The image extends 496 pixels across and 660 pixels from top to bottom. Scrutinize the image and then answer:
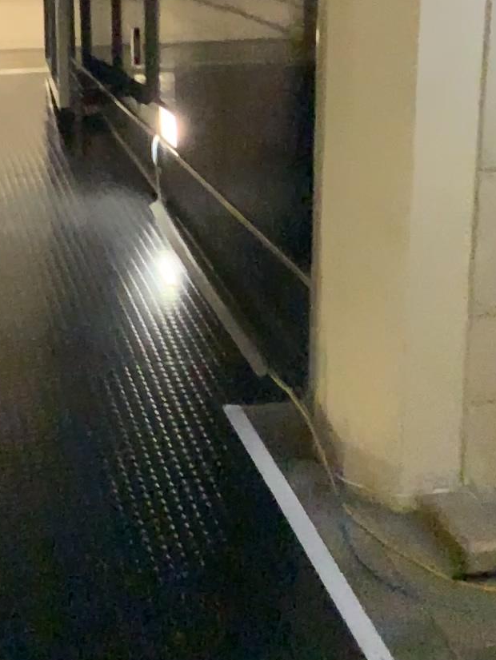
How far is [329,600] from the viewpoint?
2620 mm

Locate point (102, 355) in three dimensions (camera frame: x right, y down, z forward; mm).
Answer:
(-424, 73, 3701)

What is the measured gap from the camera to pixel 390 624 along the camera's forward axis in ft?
9.02

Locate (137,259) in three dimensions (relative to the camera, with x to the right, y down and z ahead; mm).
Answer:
(-389, -249, 4486)

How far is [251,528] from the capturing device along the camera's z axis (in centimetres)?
289

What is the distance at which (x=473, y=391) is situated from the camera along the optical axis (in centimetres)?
321

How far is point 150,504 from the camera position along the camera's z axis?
2.95 m

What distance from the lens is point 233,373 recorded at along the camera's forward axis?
12.0ft

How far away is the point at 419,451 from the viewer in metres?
3.24

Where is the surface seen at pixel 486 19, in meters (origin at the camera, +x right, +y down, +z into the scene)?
(0.54, -0.71, 2.88)

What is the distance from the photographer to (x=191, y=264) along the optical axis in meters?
4.40

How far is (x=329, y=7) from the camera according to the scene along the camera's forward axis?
9.64 ft
